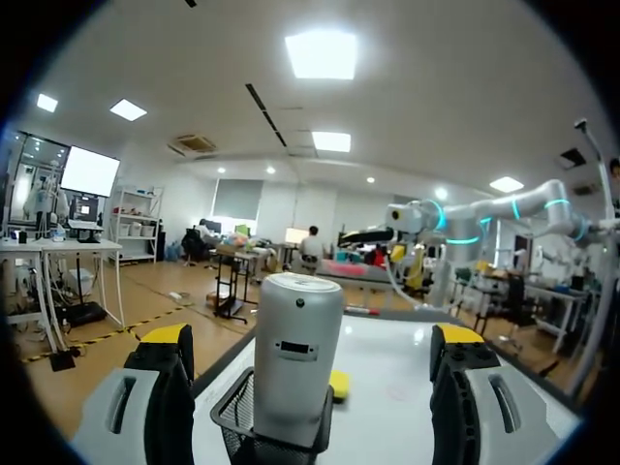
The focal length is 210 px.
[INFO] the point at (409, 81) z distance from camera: 1.43 meters
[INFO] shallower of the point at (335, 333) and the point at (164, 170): The point at (335, 333)
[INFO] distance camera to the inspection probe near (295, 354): 0.09 meters
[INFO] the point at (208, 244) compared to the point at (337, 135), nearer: The point at (337, 135)
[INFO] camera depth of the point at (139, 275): 2.46 meters
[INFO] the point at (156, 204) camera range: 3.76 meters
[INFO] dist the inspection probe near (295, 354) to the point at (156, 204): 5.32 meters
